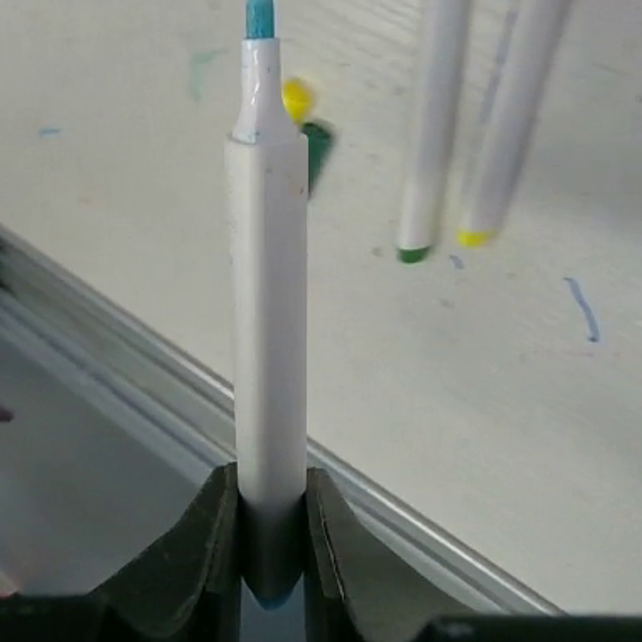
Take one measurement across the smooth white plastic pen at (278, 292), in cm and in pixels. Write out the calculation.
True size ≈ 1.2 cm
Opposite edges: (235, 292), (305, 292)
Apparent size = 305 − 235 = 70 px
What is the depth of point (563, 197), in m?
0.201
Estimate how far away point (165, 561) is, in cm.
9.3
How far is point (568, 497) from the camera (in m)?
0.255
